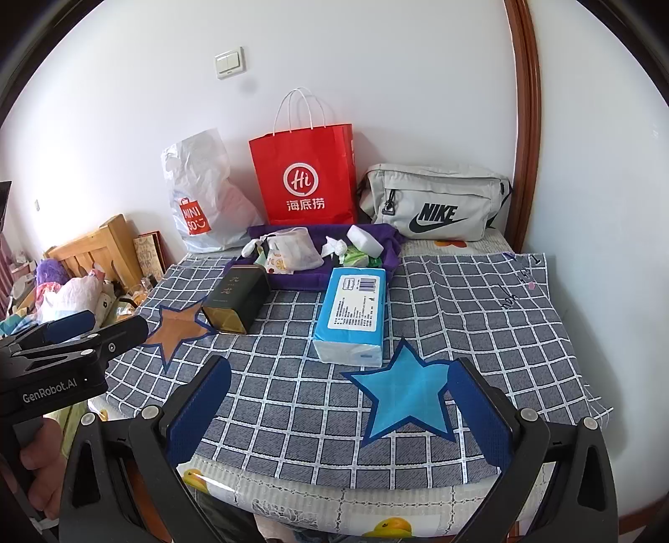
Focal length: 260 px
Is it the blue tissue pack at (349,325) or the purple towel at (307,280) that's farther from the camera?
The purple towel.
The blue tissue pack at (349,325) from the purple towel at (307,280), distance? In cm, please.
16.2 cm.
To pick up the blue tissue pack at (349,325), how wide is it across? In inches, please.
3.5 in.
